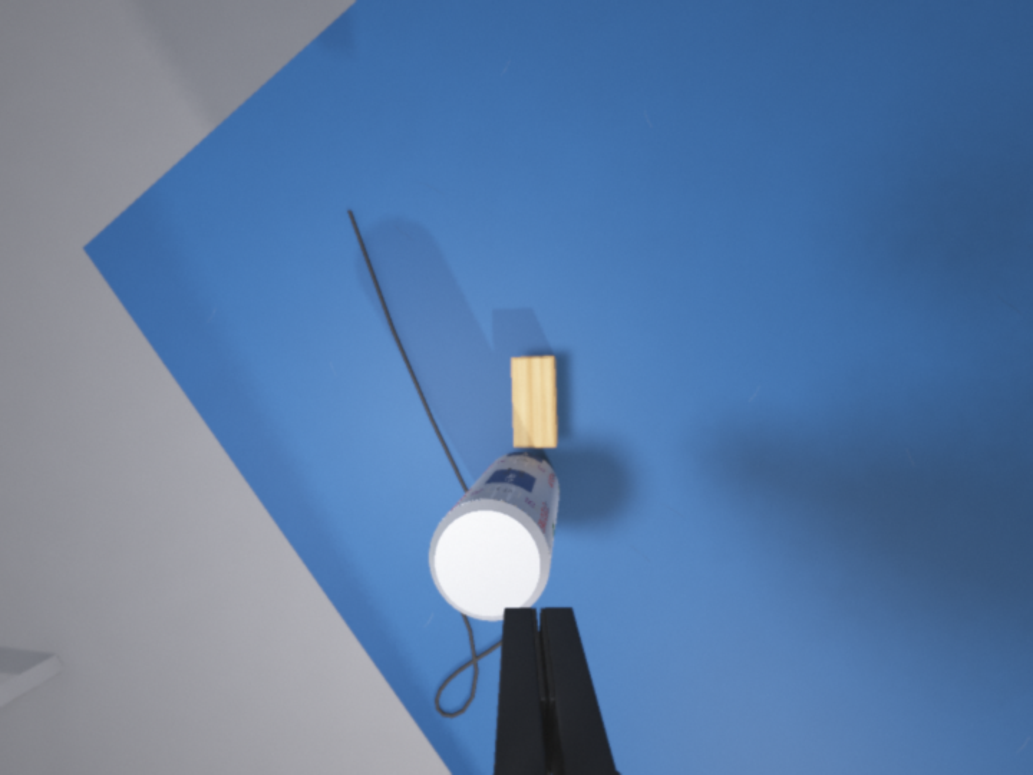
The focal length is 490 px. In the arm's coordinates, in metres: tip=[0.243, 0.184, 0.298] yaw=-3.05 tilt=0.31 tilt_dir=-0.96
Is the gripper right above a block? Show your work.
Block: pixel (534, 401)
Spot straight below the gripper: (561, 467)
Gap right in the image ~ -0.017 m
Gap up in the image ~ 0.047 m
Image right, in the arm's axes = (cos(yaw), sin(yaw)) = (cos(-3.05), sin(-3.05)) = (-0.996, -0.091)
Image up, in the arm's axes = (-sin(yaw), cos(yaw)) = (0.091, -0.996)
Move = gap right * image right + gap up * image up = -0.017 * (-0.996, -0.091) + 0.047 * (0.091, -0.996) = (0.021, -0.045) m
Goal = tip + move = (0.243, 0.184) + (0.021, -0.045) = (0.264, 0.139) m
Distance to move = sqrt(0.021**2 + (-0.045)**2) = 0.050 m
Lined up (within 0.02 m)? 0.050 >= 0.02, so no
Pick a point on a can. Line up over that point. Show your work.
Can: pixel (498, 538)
Spot straight below the gripper: (561, 467)
Gap right in the image ~ -0.023 m
Gap up in the image ~ -0.005 m
Image right, in the arm's axes = (cos(yaw), sin(yaw)) = (cos(-3.05), sin(-3.05)) = (-0.996, -0.091)
Image up, in the arm's axes = (-sin(yaw), cos(yaw)) = (0.091, -0.996)
Move = gap right * image right + gap up * image up = -0.023 * (-0.996, -0.091) + (-0.005) * (0.091, -0.996) = (0.022, 0.007) m
Goal = tip + move = (0.243, 0.184) + (0.022, 0.007) = (0.265, 0.191) m
Distance to move = sqrt(0.022**2 + 0.007**2) = 0.023 m
Already lined up (within 0.02 m)? 0.023 >= 0.02, so no
